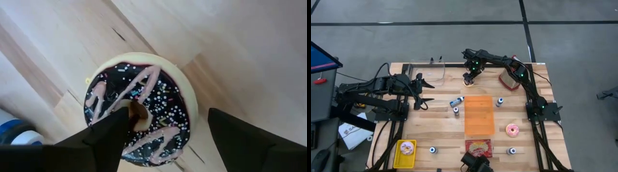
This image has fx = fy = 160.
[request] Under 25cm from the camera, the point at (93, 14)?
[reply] Yes.
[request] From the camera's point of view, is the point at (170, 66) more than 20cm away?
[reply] No.
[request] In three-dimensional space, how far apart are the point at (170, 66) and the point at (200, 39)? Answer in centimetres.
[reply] About 2.9cm.
